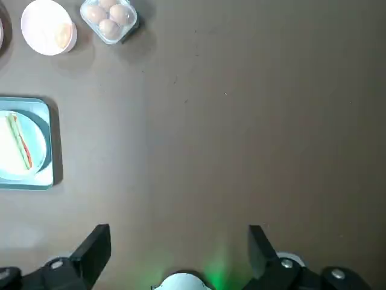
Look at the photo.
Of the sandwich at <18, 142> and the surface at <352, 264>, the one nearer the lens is the sandwich at <18, 142>.
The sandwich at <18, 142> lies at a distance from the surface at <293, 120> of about 71 centimetres.
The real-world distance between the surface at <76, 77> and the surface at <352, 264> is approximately 94 centimetres.
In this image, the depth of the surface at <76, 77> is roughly 59 centimetres.
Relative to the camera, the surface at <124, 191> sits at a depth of 65 centimetres.
